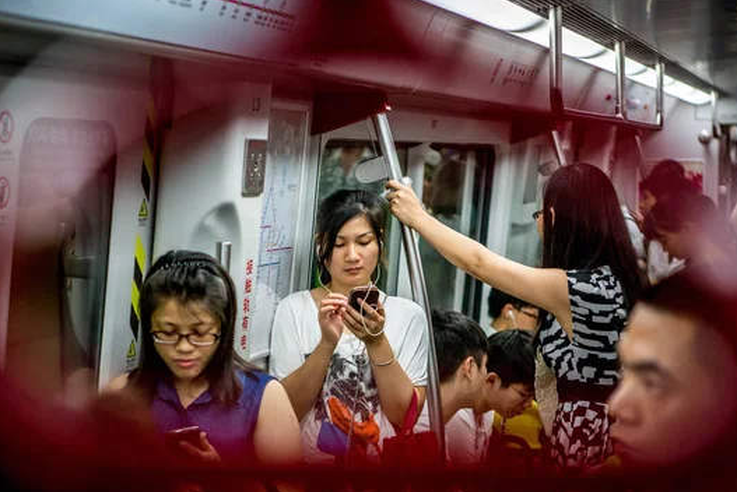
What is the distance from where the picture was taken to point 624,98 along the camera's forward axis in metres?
2.69

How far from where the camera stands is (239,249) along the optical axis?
2.10 meters

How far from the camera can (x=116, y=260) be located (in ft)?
6.66

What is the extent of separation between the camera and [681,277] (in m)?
2.20

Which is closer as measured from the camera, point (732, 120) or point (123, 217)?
point (123, 217)

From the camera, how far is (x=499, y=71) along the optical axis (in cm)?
266

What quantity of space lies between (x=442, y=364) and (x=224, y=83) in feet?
2.85

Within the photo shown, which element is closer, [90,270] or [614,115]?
[90,270]

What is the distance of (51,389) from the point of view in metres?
1.99

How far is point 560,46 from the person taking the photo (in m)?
2.62

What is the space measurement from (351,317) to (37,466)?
729mm

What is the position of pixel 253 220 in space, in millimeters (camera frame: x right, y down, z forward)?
(-249, -56, 2113)

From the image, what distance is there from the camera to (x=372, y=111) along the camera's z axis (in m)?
2.32

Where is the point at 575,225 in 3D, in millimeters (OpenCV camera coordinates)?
(518, -51, 2436)

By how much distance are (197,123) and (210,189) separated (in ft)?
0.46

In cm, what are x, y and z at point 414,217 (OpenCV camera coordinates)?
(11, -7, 236)

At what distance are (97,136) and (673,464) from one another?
138 centimetres

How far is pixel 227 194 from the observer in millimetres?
2076

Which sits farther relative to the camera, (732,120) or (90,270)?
(732,120)

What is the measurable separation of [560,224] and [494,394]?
465 mm

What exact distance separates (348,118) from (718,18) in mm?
1001
